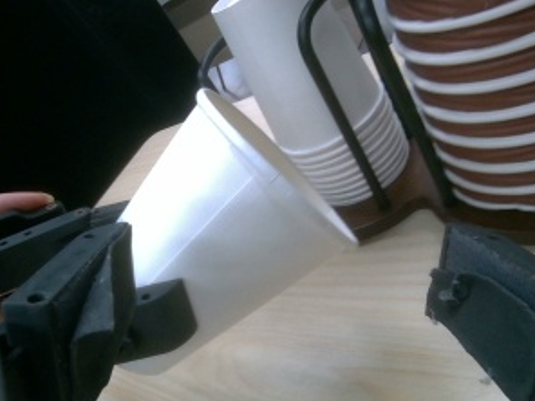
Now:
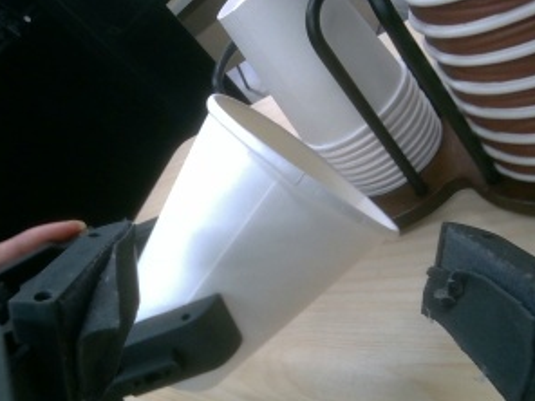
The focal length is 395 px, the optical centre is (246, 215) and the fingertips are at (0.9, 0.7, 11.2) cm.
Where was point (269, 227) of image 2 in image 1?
[239, 221]
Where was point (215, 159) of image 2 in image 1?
[198, 146]
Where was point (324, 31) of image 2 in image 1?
[313, 41]
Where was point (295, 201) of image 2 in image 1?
[267, 199]
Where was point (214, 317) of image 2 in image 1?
[173, 300]
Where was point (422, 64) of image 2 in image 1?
[399, 86]
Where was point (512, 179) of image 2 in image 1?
[466, 204]
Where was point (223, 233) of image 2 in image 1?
[193, 222]
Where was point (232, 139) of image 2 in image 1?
[216, 133]
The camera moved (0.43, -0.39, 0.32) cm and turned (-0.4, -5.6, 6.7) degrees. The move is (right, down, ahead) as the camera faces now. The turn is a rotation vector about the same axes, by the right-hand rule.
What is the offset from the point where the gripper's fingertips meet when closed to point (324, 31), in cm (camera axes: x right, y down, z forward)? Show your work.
In image 1: (313, 41)
Lens distortion: small
With the camera's turn undone = (313, 41) rotated by (0.4, 5.6, -6.7) degrees = (332, 25)
Disparity in x = 332 - 324 = 8 px, too small to triangulate
Depth by eye: about 18.9 cm
Right of the camera = (x - centre x) * depth / focal length = (324 - 246) * 18.9 / 395 = 3.7 cm
Down from the camera = (y - centre y) * depth / focal length = (31 - 215) * 18.9 / 395 = -8.8 cm
Offset = (right, down, depth) - fingertips = (3.7, -8.8, 18.9) - (0.9, 0.7, 11.2) = (2.8, -9.5, 7.7) cm
Between the fingers? no
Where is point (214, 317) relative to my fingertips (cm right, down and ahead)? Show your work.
In image 1: (173, 300)
Lens distortion: small
With the camera's turn undone = (173, 300) rotated by (0.4, 5.6, -6.7) degrees = (222, 302)
Disparity in y = 302 - 317 = -15 px
Pixels from centre = 302 - 215 = 87 px
Depth = (focal length * move down - pixels from centre * move ahead) / disparity = (395 * (-0.39) - 87 * 0.32) / (-15) = (-154.05 - 27.84) / (-15) = -181.89 / (-15) = 12.1 cm
Right of the camera = (x - centre x) * depth / focal length = (214 - 246) * 12.1 / 395 = -1.0 cm
Down from the camera = (y - centre y) * depth / focal length = (317 - 215) * 12.1 / 395 = 3.1 cm
Offset = (right, down, depth) - fingertips = (-1.0, 3.1, 12.1) - (0.9, 0.7, 11.2) = (-1.9, 2.4, 0.9) cm
Between the fingers? no
